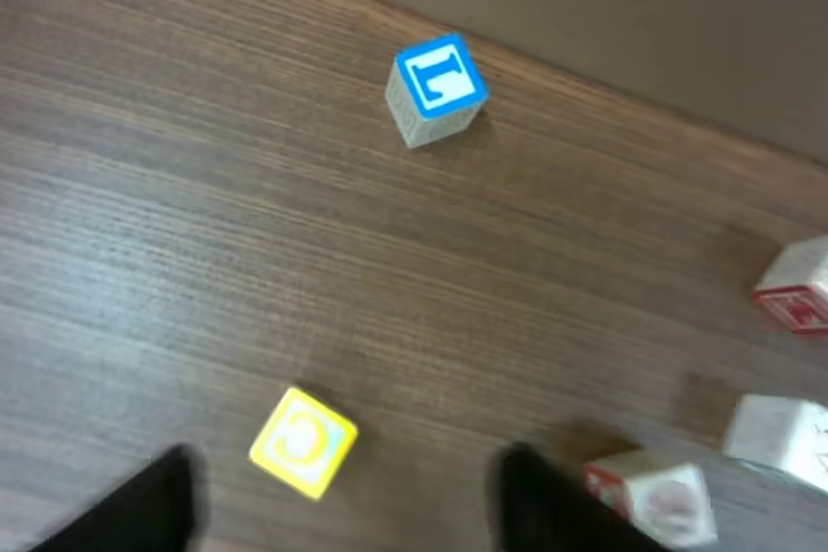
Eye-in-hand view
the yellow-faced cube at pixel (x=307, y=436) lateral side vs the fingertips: left
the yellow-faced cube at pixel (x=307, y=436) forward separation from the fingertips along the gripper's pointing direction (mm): 73
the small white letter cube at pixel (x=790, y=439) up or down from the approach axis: down
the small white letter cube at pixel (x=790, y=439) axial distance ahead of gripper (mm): 86
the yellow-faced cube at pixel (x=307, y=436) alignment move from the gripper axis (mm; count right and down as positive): -17, 58
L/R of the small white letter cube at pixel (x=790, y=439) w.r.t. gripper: right
